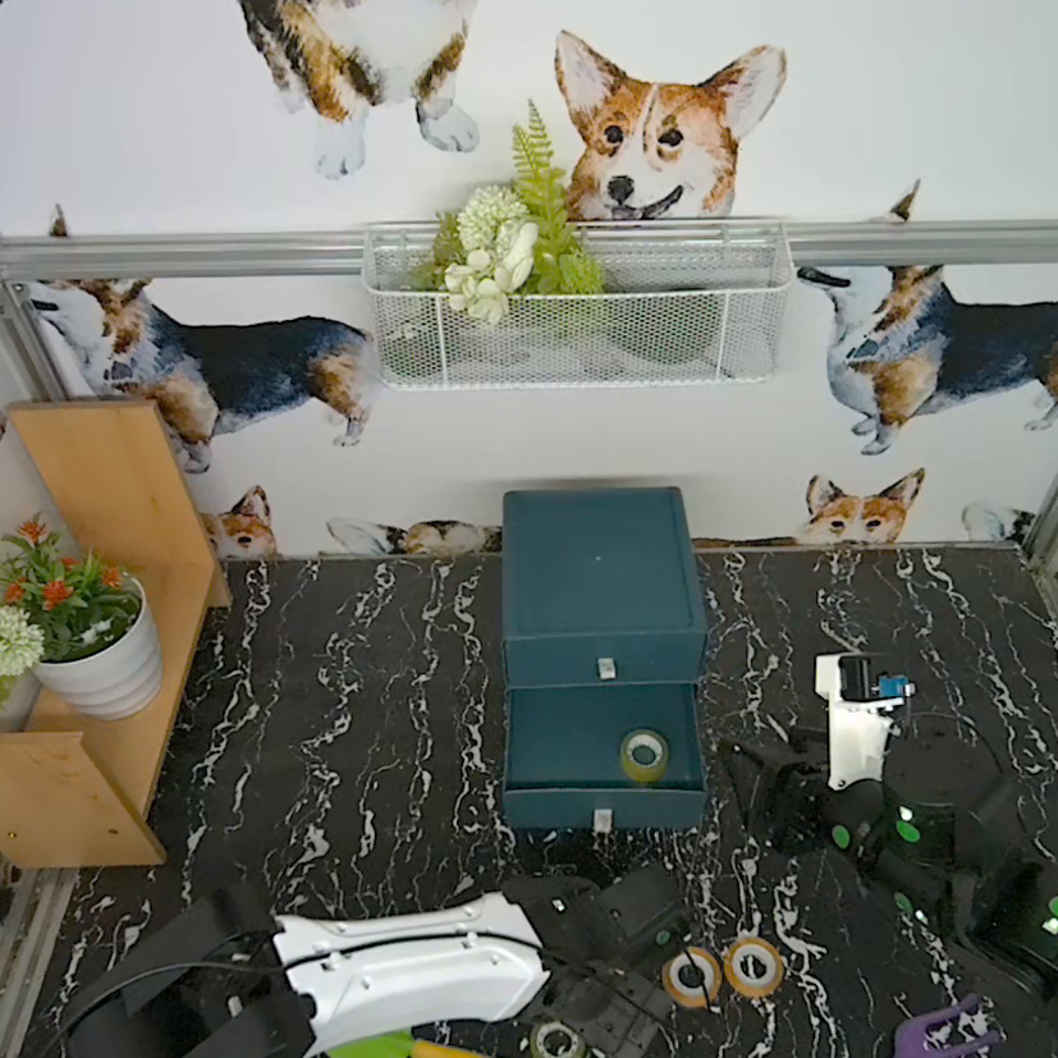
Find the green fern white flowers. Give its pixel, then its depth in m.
(500, 243), 0.804 m
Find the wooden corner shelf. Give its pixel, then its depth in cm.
(72, 787), 83.9 cm
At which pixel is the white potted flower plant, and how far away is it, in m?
(35, 613), 0.889 m
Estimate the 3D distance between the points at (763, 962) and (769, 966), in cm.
0.7
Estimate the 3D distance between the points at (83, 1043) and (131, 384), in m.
0.811
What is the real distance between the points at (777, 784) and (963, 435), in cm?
69.5
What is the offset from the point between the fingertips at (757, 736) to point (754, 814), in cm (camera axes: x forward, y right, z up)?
-7.7, -1.9, -4.7
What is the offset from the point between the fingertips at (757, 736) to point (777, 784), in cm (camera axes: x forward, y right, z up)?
-9.2, -0.7, -2.4
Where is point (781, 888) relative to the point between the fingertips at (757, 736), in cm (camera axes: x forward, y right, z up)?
19.8, 6.5, -17.1
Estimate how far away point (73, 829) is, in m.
0.911
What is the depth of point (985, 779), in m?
0.543
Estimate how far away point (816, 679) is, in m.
0.666
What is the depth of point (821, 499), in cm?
123.1
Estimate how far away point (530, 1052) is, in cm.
83.9
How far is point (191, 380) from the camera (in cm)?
106.9
